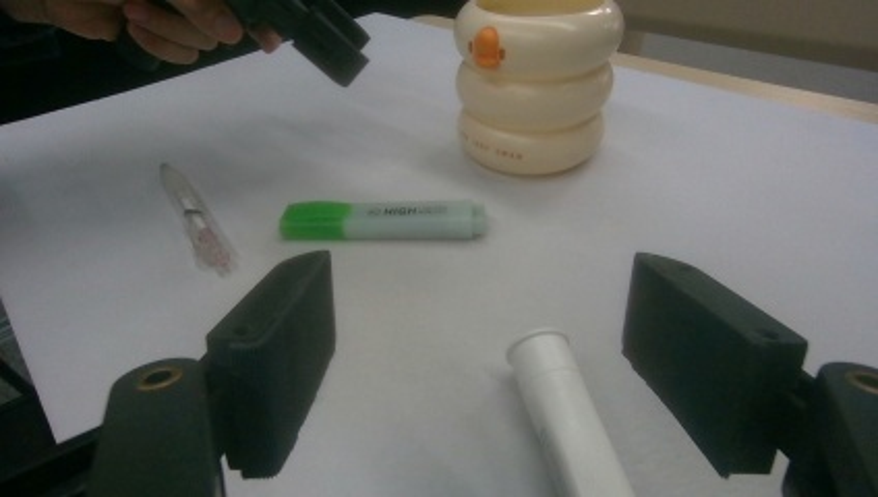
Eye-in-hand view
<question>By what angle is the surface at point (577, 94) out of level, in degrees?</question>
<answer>77 deg.</answer>
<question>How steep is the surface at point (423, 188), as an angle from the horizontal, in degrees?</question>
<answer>0 deg.</answer>
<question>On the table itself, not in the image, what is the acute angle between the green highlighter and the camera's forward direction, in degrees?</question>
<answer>83 deg.</answer>
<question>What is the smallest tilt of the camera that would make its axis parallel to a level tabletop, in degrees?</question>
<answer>42 deg.</answer>
